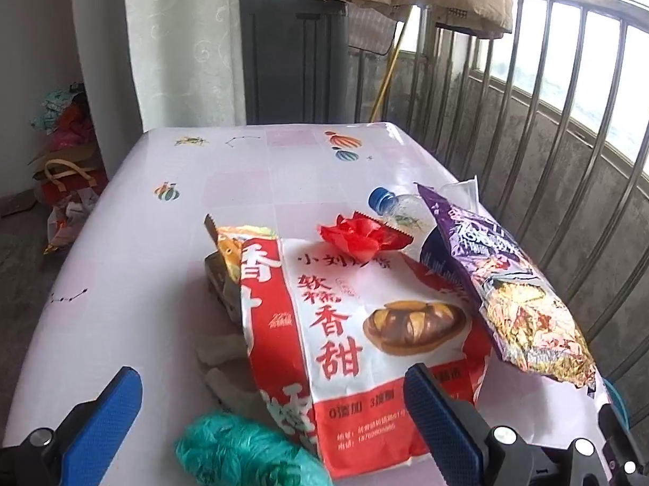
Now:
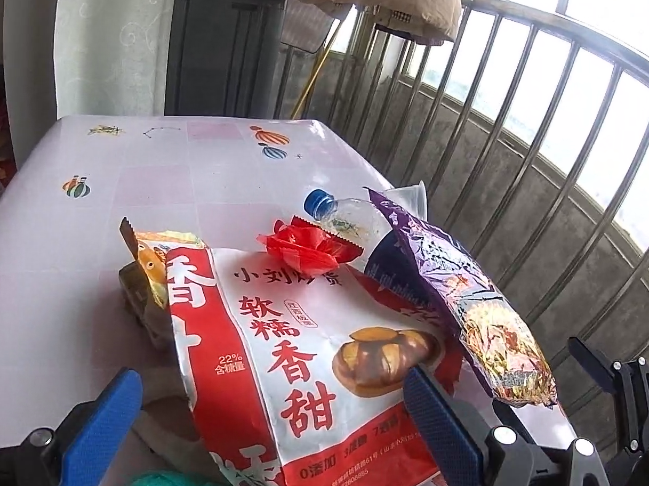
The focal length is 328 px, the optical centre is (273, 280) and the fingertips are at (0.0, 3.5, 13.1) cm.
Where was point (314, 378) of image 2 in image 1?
[346, 334]
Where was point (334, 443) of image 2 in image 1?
[360, 390]
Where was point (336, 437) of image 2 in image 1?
[362, 384]
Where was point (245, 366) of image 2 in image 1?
[292, 321]
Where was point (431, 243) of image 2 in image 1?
[469, 230]
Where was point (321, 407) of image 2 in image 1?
[349, 357]
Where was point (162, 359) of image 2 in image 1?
[235, 328]
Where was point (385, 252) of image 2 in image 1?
[435, 241]
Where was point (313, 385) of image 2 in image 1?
[344, 339]
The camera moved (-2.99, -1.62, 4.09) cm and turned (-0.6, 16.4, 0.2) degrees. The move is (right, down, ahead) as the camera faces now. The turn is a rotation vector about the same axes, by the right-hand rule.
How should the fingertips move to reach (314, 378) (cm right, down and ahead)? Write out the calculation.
Match in image 1: (346, 334)
Lens distortion: small
Corrected for the turn = (346, 334) rotated by (0.6, -16.4, -0.2) degrees = (251, 329)
Shift in x = 251 − 314 = -63 px
Pixels from centre = 251 − 273 = -22 px
Depth = (focal length × move right − pixels from centre × move ahead) ÷ shift = (328 × (-2.99) − (-22) × 4.09) ÷ (-63) = (-980.72 − (-89.98)) ÷ (-63) = -890.74 ÷ (-63) = 14.1 cm
Right of the camera ≈ 1.8 cm
Down from the camera ≈ 4.4 cm
Offset = (right, down, depth) − fingertips = (1.8, 4.4, 14.1) − (0.0, 3.5, 13.1) = (1.8, 0.9, 1.0) cm
Is that point where the fingertips would close? maybe
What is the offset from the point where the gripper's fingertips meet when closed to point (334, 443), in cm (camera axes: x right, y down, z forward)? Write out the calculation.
Match in image 1: (360, 390)
Lens distortion: large, but it mostly cancels out here
Corrected for the turn = (360, 390) rotated by (0.6, -16.4, -0.2) degrees = (264, 382)
Shift in x = 264 − 334 = -70 px
Pixels from centre = 264 − 273 = -9 px
Depth = (focal length × move right − pixels from centre × move ahead) ÷ shift = (328 × (-2.99) − (-9) × 4.09) ÷ (-70) = (-980.72 − (-36.81)) ÷ (-70) = -943.91 ÷ (-70) = 13.5 cm
Right of the camera ≈ 2.8 cm
Down from the camera ≈ 7.5 cm
Offset = (right, down, depth) − fingertips = (2.8, 7.5, 13.5) − (0.0, 3.5, 13.1) = (2.8, 4.0, 0.4) cm
Is that point where the fingertips would close? no
